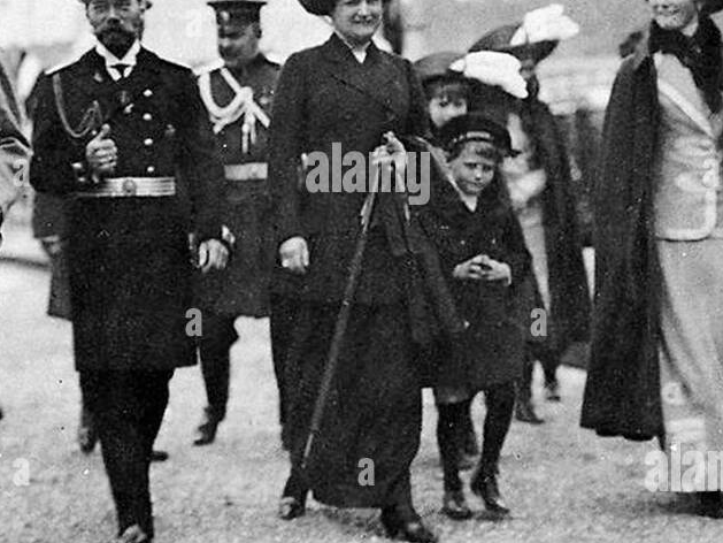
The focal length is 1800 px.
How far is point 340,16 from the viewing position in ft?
19.3

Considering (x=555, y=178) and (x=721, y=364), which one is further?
(x=555, y=178)

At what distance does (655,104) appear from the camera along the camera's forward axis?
20.4 feet

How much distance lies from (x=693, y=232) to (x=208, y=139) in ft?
5.65

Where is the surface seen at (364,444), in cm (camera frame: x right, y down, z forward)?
(1, 57, 592)

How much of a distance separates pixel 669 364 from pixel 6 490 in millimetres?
2584

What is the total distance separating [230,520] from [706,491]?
1642 millimetres

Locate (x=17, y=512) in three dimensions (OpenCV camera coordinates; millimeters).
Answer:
(-1231, 862, 6461)

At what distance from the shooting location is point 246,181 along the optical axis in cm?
784

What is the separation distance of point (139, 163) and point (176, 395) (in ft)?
12.5

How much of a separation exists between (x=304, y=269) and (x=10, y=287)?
1002 cm

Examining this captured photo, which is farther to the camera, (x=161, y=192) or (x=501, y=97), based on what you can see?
(x=501, y=97)

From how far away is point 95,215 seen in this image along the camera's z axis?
18.5 ft

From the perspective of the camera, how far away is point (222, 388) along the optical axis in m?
7.92

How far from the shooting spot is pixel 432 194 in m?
6.34

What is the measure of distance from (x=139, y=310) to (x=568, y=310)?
9.72ft

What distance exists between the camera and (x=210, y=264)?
569 cm

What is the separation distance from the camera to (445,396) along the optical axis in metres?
6.33

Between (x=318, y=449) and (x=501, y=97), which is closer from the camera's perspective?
(x=318, y=449)

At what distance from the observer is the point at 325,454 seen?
596 cm

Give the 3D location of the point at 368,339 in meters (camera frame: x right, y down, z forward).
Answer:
(0.02, 0.23, 5.97)
